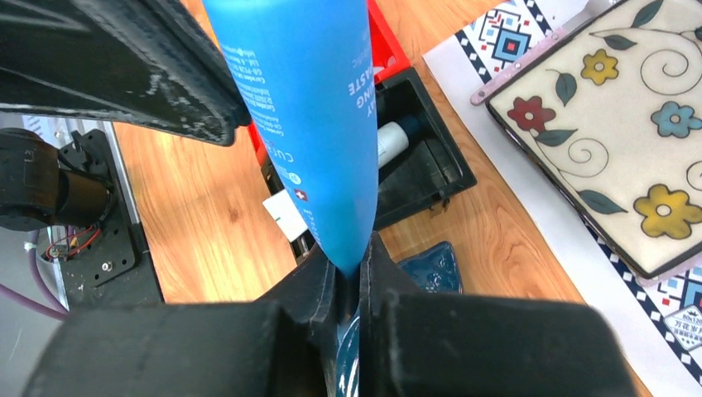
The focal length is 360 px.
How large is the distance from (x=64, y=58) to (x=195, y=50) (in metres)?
0.029

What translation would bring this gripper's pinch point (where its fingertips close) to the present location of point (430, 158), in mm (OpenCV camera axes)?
(93, -58, 221)

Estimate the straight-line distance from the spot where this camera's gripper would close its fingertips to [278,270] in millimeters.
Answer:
253

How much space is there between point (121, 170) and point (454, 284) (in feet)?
1.394

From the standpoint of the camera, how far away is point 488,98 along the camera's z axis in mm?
350

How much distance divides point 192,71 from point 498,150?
0.336m

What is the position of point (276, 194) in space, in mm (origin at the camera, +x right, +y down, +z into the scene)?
(-69, -2, 346)

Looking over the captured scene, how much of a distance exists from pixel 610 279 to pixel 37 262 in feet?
2.113

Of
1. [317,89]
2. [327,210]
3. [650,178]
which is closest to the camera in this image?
[317,89]

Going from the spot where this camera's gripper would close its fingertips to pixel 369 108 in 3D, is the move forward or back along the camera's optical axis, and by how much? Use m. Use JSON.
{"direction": "back", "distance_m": 0.074}

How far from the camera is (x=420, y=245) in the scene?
358 millimetres

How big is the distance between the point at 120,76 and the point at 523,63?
1.250 ft

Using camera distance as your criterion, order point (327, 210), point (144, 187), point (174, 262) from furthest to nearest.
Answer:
1. point (144, 187)
2. point (174, 262)
3. point (327, 210)

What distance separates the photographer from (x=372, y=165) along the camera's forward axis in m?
0.085

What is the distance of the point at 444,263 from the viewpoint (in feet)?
1.056

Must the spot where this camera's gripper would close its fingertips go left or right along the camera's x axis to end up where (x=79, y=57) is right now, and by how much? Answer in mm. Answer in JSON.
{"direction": "left", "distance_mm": 53}

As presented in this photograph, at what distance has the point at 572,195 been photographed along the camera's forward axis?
0.317 meters

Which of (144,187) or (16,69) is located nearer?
(16,69)

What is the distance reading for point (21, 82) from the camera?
88mm

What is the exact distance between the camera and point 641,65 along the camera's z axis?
1.097ft

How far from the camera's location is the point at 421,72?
396 millimetres

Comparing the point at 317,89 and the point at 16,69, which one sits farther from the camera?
the point at 16,69

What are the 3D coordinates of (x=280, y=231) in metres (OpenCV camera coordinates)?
(-0.074, 0.039, 0.393)

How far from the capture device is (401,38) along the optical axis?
0.410 metres

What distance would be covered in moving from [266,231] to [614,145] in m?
0.356

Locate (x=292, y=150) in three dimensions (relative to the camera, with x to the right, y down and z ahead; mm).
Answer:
(-11, -10, 74)

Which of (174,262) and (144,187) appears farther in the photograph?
(144,187)
